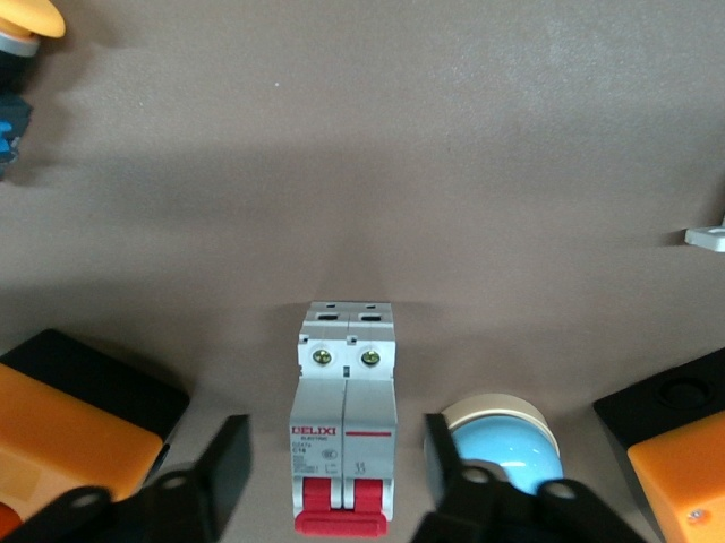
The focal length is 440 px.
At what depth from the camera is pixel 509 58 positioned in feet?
0.546

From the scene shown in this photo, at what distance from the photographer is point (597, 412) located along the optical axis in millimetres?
207

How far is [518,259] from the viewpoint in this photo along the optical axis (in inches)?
7.55

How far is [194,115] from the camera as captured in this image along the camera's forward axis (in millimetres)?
176

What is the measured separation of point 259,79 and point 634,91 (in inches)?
5.76

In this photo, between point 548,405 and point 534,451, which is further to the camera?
point 548,405

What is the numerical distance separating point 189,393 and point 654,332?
0.736 ft

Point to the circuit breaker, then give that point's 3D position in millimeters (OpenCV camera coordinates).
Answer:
[343, 429], at (-7, 52, 145)

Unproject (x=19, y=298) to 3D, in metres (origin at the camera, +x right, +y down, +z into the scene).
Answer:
(-0.162, 0.012, 0.204)

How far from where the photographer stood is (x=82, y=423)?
0.566 feet

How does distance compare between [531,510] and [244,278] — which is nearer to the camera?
[531,510]

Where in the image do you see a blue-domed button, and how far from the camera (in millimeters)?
[499, 440], 189 millimeters

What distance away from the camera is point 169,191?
0.611 feet

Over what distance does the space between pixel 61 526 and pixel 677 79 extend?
0.783ft

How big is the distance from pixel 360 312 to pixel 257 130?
0.284 ft

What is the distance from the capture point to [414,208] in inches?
7.32

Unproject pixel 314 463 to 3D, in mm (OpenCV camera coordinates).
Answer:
(-17, 65, 149)

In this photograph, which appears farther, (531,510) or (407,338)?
(407,338)

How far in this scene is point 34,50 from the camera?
155 mm
